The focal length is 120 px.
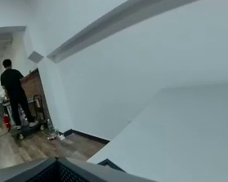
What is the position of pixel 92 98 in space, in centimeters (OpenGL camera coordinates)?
(-26.7, -10.5, -159.9)

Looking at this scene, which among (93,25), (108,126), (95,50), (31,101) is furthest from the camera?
(31,101)

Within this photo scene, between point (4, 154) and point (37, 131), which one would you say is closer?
point (4, 154)

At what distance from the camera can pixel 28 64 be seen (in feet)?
8.21

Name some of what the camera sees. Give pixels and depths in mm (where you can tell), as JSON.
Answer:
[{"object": "cart", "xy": [27, 128], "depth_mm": 2076}, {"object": "white wall", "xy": [168, 41], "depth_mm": 957}, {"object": "white desk", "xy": [225, 138]}, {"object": "person", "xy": [13, 88], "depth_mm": 1881}]

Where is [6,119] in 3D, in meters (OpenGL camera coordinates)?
(-3.096, -0.865, -2.610)

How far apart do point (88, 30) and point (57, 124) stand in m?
1.69

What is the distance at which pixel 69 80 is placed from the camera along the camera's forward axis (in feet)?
5.87

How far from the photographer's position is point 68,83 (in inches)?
72.31

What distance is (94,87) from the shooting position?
1532 millimetres

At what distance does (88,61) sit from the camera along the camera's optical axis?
57.94 inches

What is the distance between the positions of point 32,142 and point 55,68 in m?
1.46

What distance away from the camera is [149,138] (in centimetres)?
39.8

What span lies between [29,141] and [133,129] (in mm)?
2249

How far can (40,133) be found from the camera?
85.35 inches

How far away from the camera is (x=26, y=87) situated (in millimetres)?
3086

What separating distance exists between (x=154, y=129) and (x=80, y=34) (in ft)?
4.20
